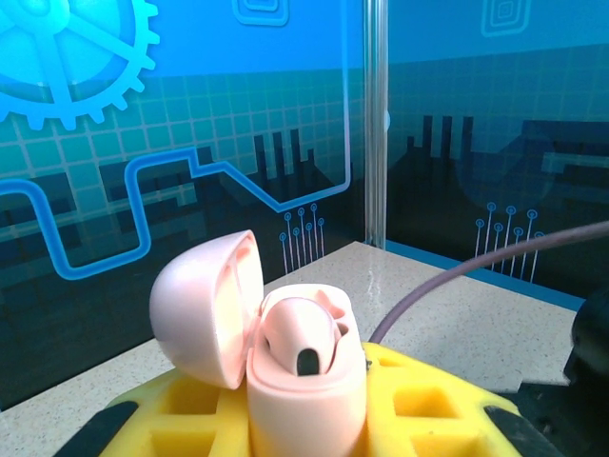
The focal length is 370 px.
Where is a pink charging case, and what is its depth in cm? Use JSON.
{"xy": [306, 386], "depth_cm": 5.4}
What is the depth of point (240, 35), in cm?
61.0
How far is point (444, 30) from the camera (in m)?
0.70
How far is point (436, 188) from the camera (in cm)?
80.5
